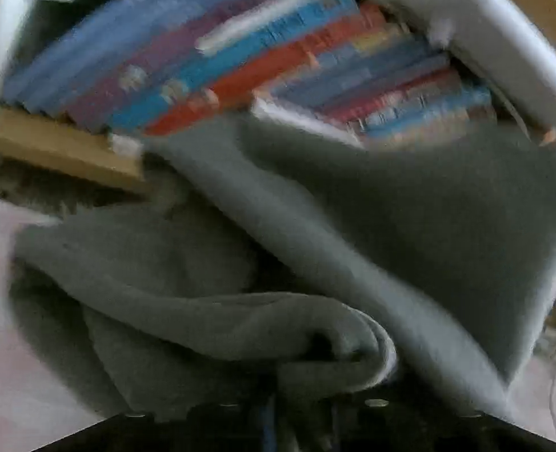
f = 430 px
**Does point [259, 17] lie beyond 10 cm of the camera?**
Yep

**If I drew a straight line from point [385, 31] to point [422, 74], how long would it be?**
5 cm

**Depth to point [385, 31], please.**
34 cm

